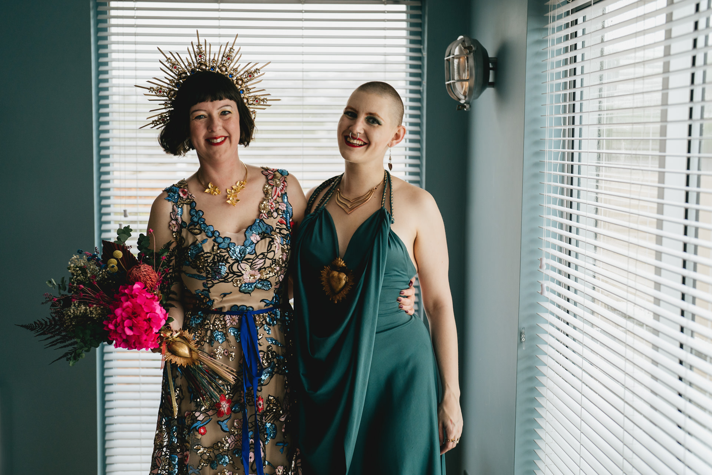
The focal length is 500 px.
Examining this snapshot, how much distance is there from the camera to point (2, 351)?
2615mm

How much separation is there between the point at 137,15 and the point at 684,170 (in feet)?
8.54

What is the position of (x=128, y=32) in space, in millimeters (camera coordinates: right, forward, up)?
(-1188, 2639, 1074)

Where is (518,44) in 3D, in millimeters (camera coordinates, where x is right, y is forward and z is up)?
(614, 1909, 730)

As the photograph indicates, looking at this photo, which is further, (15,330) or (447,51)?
(15,330)

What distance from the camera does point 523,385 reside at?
1963 millimetres

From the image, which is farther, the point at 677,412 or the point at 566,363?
the point at 566,363

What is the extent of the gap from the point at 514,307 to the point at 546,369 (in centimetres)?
25

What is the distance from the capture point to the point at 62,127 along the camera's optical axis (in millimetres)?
2572

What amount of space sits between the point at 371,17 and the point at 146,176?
1.47 m

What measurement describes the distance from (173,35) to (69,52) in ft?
1.69

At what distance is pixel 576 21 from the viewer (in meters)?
1.74

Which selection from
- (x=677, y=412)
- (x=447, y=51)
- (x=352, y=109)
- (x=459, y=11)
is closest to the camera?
(x=677, y=412)

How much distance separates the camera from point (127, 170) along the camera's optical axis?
2.69m

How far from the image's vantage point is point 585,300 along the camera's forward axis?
161cm

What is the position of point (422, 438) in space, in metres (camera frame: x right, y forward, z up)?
(0.22, 1.62, -0.64)

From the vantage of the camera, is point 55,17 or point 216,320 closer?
point 216,320

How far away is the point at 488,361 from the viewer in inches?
90.4

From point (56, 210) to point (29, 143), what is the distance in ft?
1.19

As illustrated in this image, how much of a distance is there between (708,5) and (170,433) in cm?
194

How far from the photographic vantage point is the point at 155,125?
72.0 inches

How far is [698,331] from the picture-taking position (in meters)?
1.08

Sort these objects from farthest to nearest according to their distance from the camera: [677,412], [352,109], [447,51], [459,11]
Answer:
1. [459,11]
2. [447,51]
3. [352,109]
4. [677,412]
